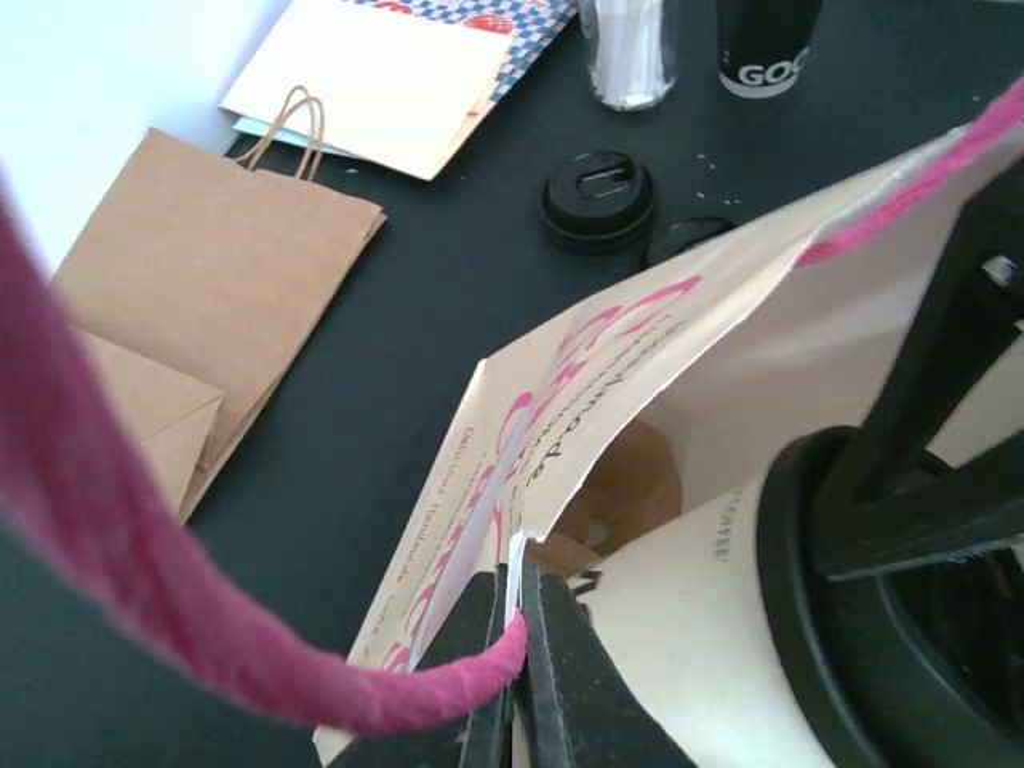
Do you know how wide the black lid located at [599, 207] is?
About 82 mm across.
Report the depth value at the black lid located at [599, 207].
It's 449 mm away.
